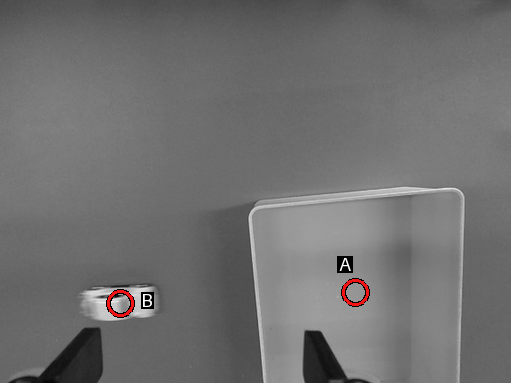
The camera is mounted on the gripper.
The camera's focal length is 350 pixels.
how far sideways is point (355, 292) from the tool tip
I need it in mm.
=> 201 mm right
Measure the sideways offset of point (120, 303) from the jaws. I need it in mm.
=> 142 mm left
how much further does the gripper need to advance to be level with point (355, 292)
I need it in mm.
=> 329 mm
